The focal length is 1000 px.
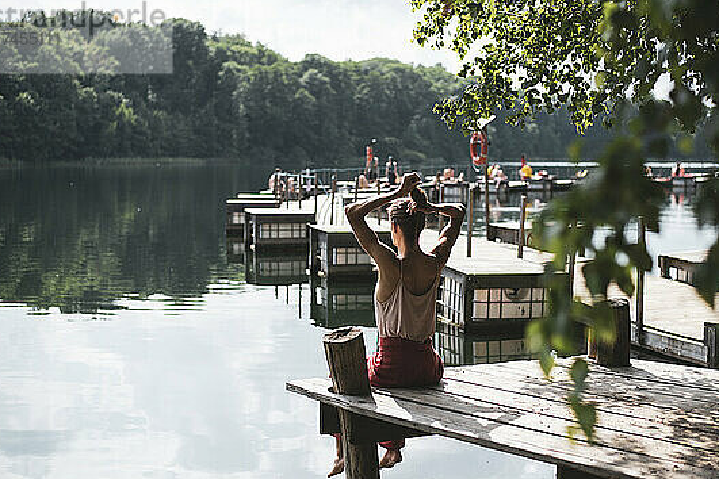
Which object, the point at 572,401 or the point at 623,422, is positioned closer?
the point at 572,401

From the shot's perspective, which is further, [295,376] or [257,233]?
[257,233]

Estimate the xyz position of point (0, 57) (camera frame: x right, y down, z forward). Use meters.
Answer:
(-27.67, -14.05, 77.64)

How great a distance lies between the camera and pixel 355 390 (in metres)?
4.77

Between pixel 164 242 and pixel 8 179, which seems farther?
pixel 8 179

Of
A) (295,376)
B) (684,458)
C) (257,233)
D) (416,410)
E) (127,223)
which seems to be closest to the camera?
(684,458)

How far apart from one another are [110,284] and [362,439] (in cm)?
1369

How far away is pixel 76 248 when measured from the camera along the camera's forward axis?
23.0 m

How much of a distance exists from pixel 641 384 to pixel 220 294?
12508mm

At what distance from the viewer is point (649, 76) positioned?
12.6ft

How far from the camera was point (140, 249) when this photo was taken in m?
23.0

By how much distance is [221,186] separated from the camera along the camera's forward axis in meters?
52.8

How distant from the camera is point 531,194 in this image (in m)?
48.0

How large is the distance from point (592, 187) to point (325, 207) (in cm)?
2730

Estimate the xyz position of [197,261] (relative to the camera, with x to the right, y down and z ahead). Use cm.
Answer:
(-343, 47, 2115)

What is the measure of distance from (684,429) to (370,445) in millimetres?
1464

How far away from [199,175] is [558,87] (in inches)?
2475

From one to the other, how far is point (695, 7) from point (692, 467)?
237 cm

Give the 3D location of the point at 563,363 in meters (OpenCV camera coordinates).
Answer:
(1.15, 0.70, 5.62)

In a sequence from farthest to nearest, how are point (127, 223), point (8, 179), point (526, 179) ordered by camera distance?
1. point (8, 179)
2. point (526, 179)
3. point (127, 223)

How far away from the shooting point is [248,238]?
23.4 meters

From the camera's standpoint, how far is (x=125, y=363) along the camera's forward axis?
37.7ft

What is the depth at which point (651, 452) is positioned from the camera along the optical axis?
3855 millimetres
